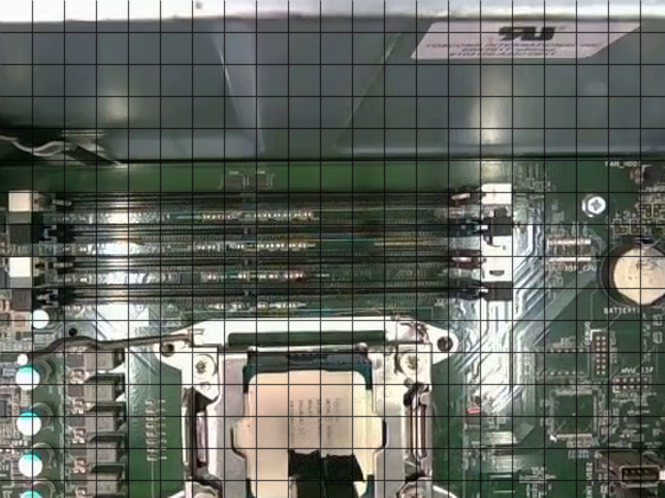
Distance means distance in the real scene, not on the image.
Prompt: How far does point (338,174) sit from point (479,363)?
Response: Around 82 mm

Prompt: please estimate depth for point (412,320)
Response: Around 201 mm

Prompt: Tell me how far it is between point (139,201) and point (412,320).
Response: Around 101 mm

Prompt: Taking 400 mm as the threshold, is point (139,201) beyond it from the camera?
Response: No

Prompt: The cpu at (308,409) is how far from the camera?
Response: Around 194 mm

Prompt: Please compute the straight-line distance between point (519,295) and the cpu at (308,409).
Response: Around 83 mm

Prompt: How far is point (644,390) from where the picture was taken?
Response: Around 213 mm

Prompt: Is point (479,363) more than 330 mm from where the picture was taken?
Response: No

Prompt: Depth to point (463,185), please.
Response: Around 204 mm

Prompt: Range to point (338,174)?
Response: Around 201 mm

